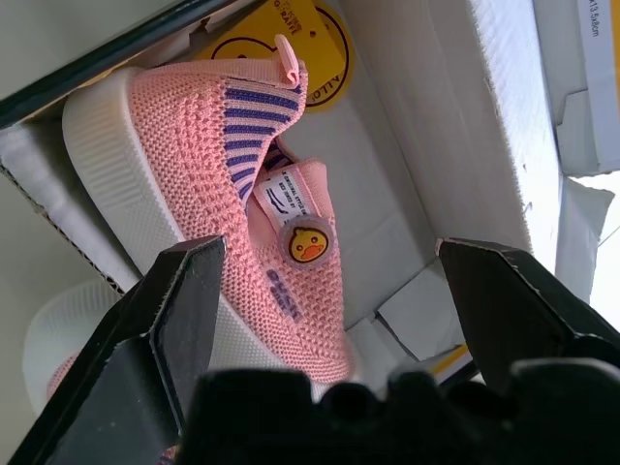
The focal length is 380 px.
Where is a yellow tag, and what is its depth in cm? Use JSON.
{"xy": [295, 19], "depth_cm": 15.0}
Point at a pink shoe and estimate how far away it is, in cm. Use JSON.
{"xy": [169, 142], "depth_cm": 10.7}
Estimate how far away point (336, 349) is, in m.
0.154
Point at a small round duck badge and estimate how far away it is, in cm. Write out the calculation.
Location: (306, 237)
Edge pixels: (281, 241), (333, 241)
Size in pixels = 333 - 281 = 52 px
Real size ≈ 2.1 cm
Depth = focal length * real size / size in pixels = 380 * 2.1 / 52 = 15.3 cm
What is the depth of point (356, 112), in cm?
20.0
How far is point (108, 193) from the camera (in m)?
0.107
